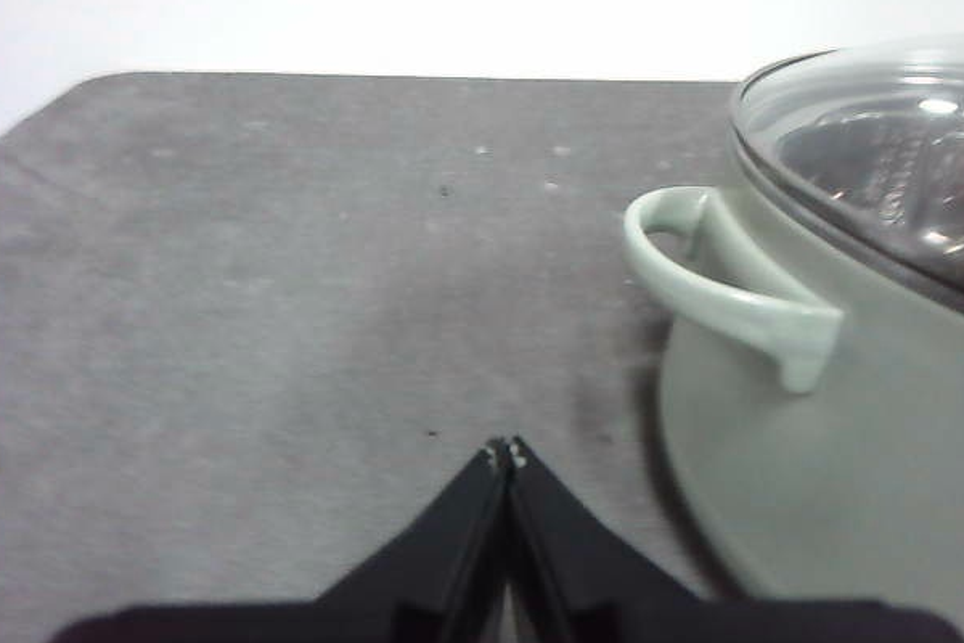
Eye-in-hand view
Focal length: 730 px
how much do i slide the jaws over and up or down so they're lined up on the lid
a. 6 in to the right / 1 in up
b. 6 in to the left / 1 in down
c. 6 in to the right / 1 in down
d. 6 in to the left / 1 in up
a. 6 in to the right / 1 in up

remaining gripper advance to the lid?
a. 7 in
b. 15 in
a. 7 in

